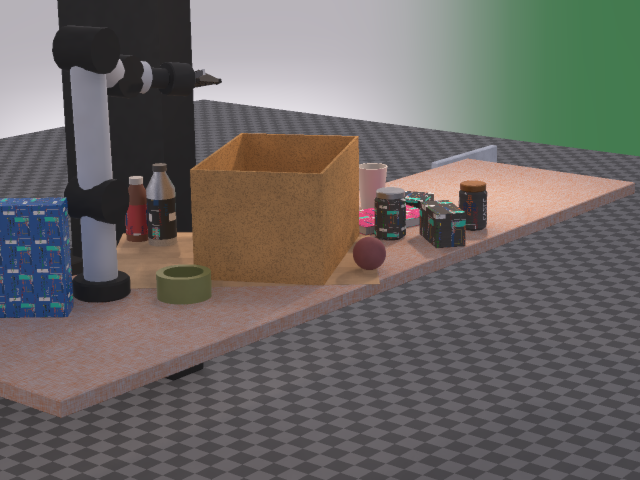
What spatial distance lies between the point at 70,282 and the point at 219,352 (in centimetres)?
34.5

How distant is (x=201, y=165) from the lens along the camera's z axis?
278.5 centimetres

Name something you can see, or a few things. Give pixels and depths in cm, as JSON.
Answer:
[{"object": "bottle", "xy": [161, 208], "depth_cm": 300.5}]

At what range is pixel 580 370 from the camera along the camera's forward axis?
14.133 ft

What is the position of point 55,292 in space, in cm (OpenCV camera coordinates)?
(-47.6, 9.5, 255.5)

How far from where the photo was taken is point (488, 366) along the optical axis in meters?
4.35

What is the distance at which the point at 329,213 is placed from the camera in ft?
9.06

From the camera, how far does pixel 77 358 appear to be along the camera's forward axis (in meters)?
2.35

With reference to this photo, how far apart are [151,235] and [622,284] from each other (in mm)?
2592

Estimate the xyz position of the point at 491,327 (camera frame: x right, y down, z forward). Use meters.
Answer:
(0.570, 0.291, 4.712)

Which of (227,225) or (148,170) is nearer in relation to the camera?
(227,225)

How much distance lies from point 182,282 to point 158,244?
0.42 m

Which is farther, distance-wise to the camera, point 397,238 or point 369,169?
point 369,169

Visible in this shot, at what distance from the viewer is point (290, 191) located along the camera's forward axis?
2.70 m

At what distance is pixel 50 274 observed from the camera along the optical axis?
2.55 m

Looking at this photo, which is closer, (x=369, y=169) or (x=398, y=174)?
(x=369, y=169)

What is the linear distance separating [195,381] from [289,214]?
165.0cm

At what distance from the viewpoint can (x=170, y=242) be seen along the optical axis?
9.945ft
